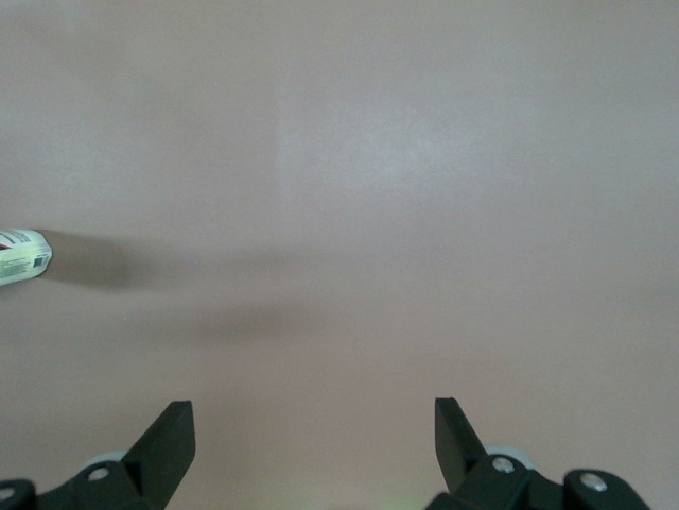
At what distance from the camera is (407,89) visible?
588mm

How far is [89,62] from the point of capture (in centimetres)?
56.8

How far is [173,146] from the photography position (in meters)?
0.589

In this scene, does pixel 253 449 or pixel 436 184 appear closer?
pixel 436 184

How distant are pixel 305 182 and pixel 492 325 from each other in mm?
367

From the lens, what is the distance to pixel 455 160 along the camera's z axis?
60.6cm

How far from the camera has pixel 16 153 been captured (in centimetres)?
58.1

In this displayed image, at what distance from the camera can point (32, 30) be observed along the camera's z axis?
0.560m

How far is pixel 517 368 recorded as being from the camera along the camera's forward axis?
25.89 inches

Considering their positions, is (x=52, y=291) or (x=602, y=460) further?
(x=602, y=460)

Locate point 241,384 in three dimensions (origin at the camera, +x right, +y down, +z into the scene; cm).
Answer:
(-15.9, 20.1, 64.7)

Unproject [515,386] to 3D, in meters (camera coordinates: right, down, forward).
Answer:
(0.280, 0.210, 0.662)

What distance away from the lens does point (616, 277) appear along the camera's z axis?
64.0 centimetres

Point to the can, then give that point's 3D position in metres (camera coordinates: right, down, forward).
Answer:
[23,256], at (-0.417, 0.000, 0.532)

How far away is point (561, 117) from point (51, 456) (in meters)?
0.951

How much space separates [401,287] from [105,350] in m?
0.468

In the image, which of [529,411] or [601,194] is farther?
[529,411]

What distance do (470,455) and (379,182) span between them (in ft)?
1.699
